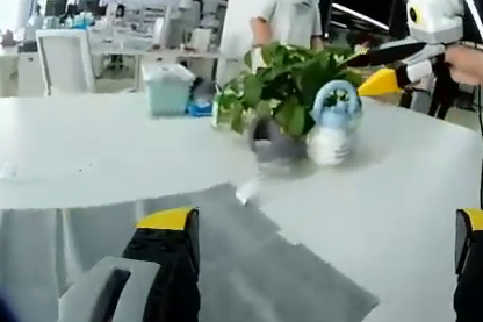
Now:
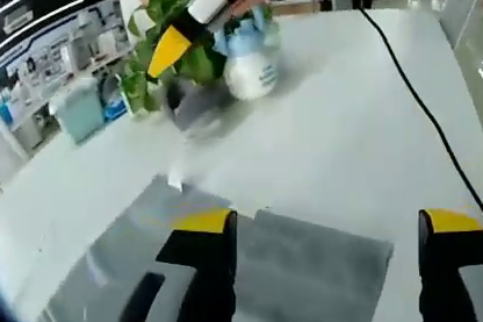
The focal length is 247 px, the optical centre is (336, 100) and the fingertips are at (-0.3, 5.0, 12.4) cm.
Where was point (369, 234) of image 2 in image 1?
[368, 288]
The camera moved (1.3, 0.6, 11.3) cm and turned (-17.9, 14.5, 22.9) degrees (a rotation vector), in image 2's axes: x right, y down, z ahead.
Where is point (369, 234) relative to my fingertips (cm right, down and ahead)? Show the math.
In image 1: (368, 288)
Lens distortion: too large to triangulate
Depth by eye ≈ 20.8 cm
Right of the camera ≈ 3.2 cm
Down from the camera ≈ 12.7 cm
Offset = (right, down, depth) - fingertips = (3.2, 12.7, 20.8) - (-0.3, 5.0, 12.4) = (3.5, 7.7, 8.4) cm
If I closed now, would that point be between the fingertips? no
